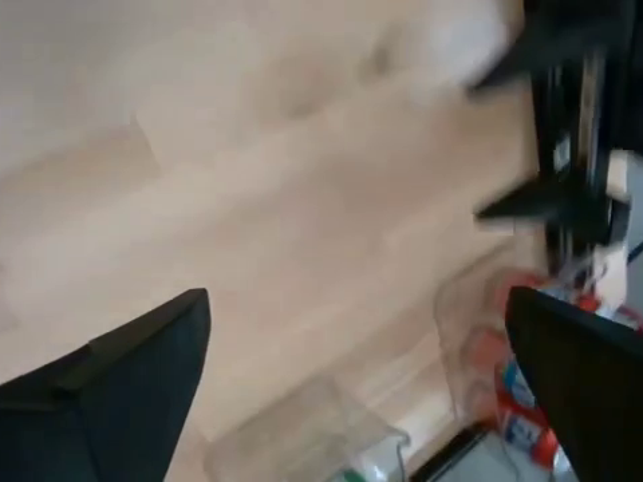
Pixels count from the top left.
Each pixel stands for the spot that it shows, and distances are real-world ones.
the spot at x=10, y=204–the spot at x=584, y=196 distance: 37.2 cm
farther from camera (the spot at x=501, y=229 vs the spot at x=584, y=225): The spot at x=501, y=229
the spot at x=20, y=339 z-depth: 30.5 cm
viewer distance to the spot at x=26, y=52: 26.6 cm
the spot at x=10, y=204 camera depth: 28.2 cm
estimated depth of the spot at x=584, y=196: 27.7 cm
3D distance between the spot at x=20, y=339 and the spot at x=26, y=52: 19.2 cm
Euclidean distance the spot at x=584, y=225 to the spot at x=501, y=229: 27.4 cm
